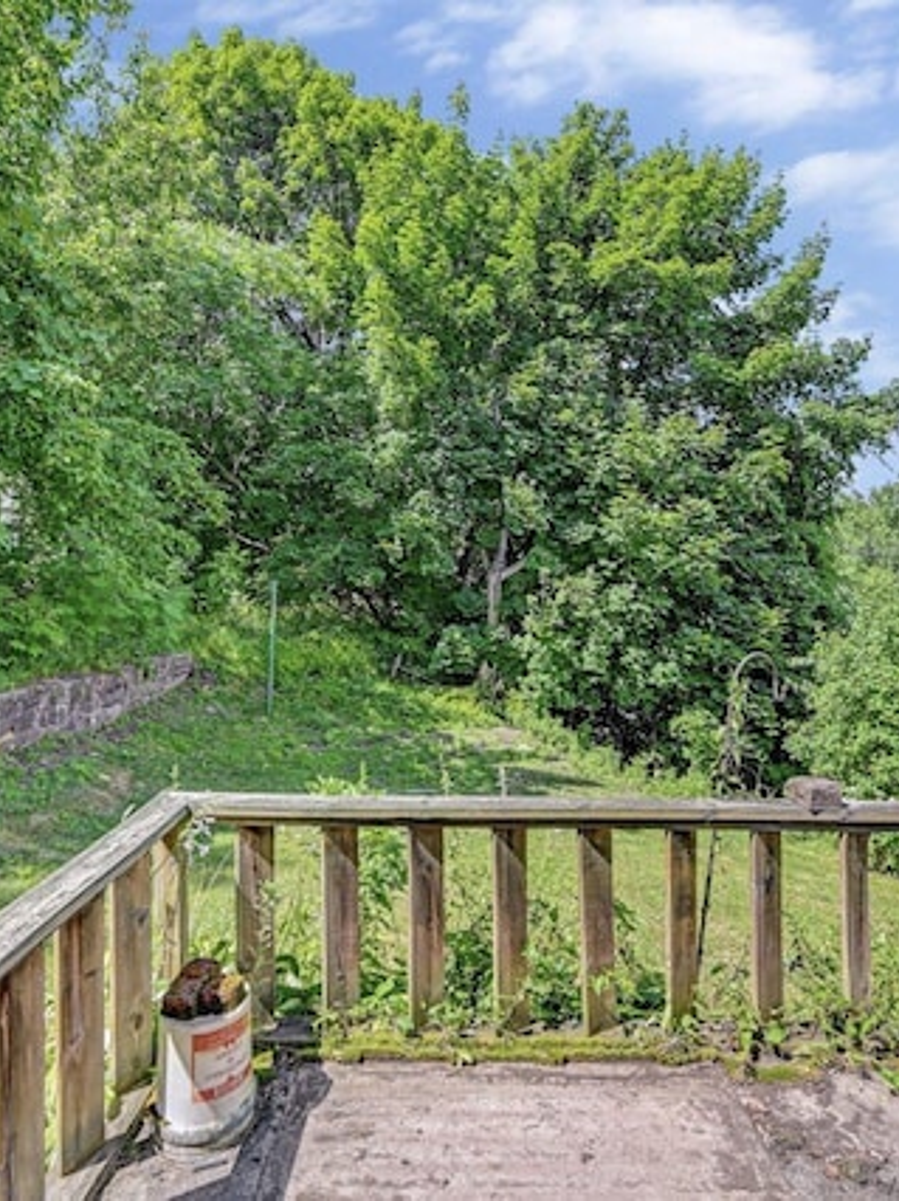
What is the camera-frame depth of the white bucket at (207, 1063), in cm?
191.7
